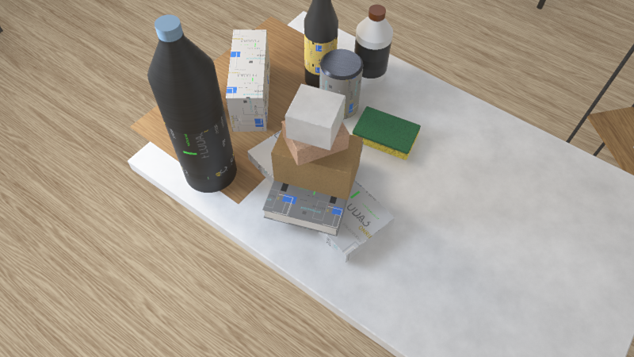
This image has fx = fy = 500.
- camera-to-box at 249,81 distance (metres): 0.86
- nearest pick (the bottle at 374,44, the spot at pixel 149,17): bottle at 374,44
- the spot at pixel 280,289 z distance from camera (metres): 1.61
